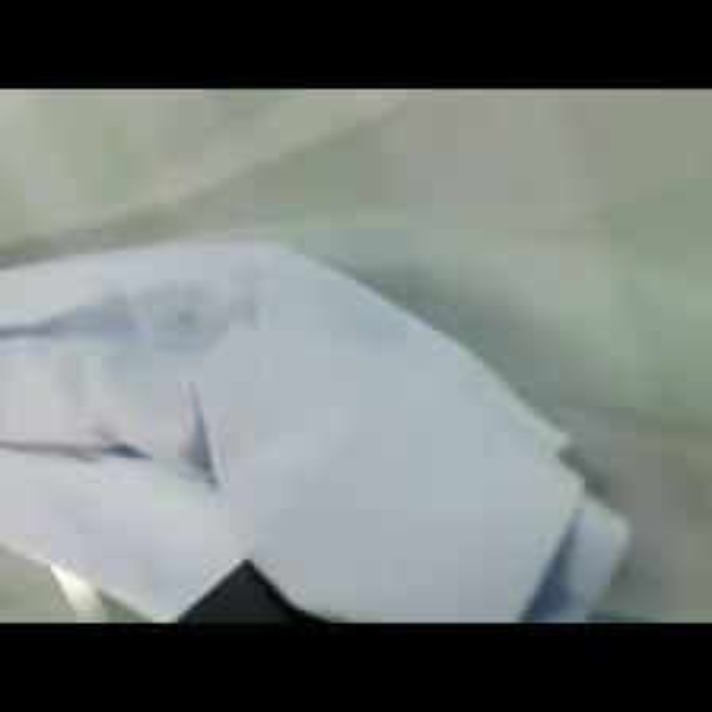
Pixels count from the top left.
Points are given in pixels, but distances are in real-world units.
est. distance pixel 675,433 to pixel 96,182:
175 millimeters
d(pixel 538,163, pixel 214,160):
85 millimeters
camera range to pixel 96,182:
222 millimeters
